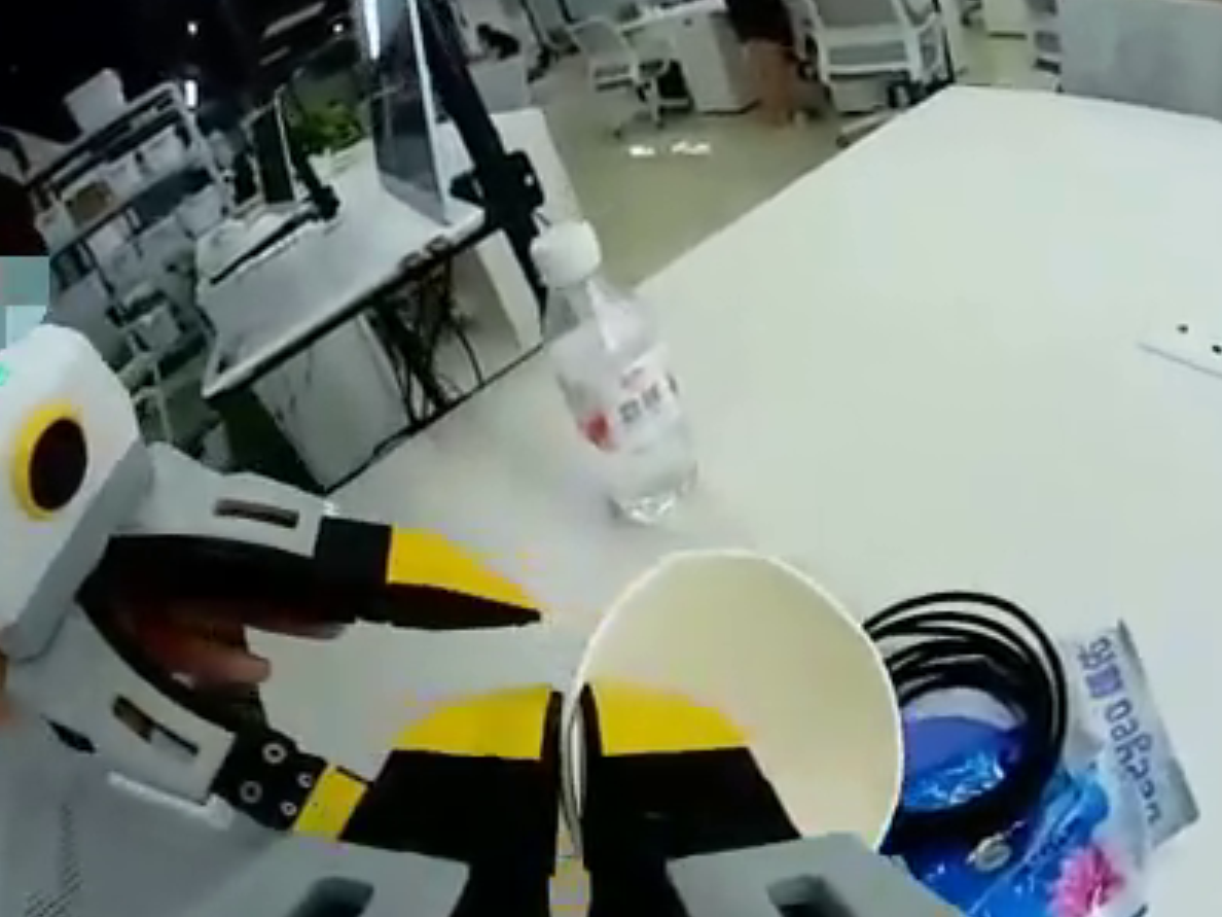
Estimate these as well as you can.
### Width across the bottle, please. Give it in centimetres. Leave out the unit.
5.2

### Need depth of the bottle from the camera. Give it in centimetres. Leave out the unit.
31.0

